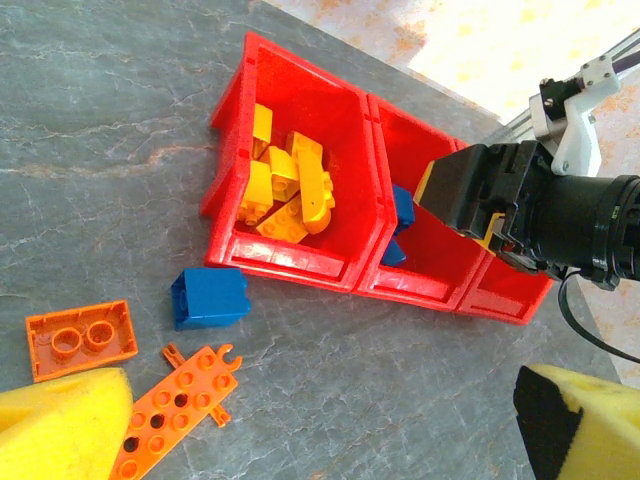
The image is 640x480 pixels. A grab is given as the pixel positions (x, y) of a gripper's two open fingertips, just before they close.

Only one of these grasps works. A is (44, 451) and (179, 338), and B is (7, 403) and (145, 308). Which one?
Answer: B

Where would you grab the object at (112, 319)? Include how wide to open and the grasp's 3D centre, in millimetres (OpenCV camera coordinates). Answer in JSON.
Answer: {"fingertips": [[72, 297], [90, 392]], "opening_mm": 54, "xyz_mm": [-131, 57, 218]}

